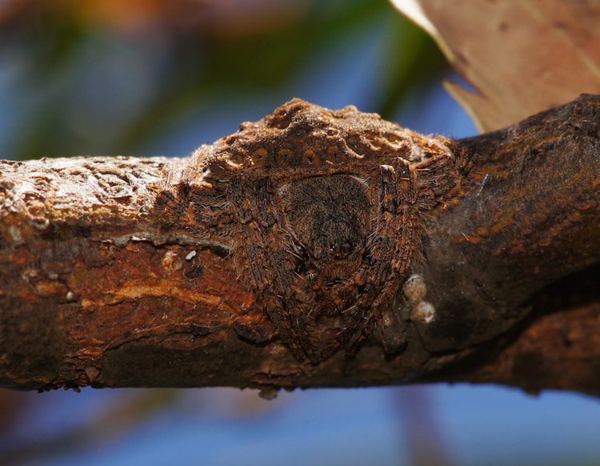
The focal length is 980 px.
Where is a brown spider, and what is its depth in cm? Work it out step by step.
Location: (322, 219)
Opposite edges: (267, 116), (392, 351)
Size in pixels = sqrt((392 - 267)^2 + (351 - 116)^2) = 266 px
Physical size ≈ 1.5 cm
Depth = focal length * physical size / size in pixels = 980 * 1.5 / 266 = 5.5 cm
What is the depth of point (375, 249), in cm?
5.5
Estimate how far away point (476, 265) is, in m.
0.056
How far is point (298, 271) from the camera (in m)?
0.055
